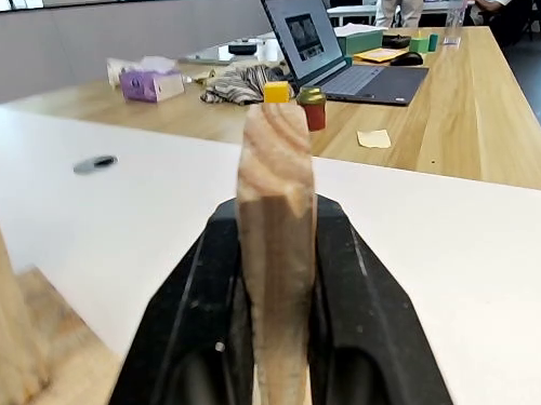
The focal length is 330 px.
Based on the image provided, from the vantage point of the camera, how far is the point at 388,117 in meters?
0.607

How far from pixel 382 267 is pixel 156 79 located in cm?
85.7

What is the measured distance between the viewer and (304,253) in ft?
0.202

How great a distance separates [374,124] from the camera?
1.910 feet

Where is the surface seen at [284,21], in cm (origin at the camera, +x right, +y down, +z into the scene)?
(3.3, -44.2, 78.7)

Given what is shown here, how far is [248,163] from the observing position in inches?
2.47

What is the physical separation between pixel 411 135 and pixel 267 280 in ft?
1.765

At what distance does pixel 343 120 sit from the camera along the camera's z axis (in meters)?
0.614

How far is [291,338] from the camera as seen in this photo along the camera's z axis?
0.072 meters

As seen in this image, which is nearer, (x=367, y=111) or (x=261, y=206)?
(x=261, y=206)

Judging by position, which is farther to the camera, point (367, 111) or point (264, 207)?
point (367, 111)

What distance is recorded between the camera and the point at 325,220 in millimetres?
73

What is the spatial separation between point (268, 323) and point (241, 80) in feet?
2.685

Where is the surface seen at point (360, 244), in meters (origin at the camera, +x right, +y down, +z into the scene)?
(0.018, 0.009, 0.067)

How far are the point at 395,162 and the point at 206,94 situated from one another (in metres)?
0.522

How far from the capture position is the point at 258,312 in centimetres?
6.8

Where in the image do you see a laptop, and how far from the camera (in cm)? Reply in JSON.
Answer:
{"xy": [327, 45], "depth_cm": 93.6}
